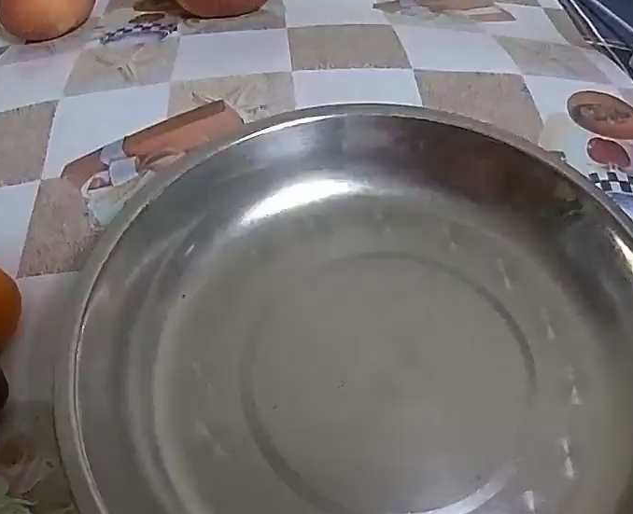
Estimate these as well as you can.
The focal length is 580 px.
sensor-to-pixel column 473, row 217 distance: 25.1 centimetres
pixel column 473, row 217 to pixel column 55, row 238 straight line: 19.0 centimetres
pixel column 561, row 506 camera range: 17.7 centimetres
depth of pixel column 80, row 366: 17.5 centimetres
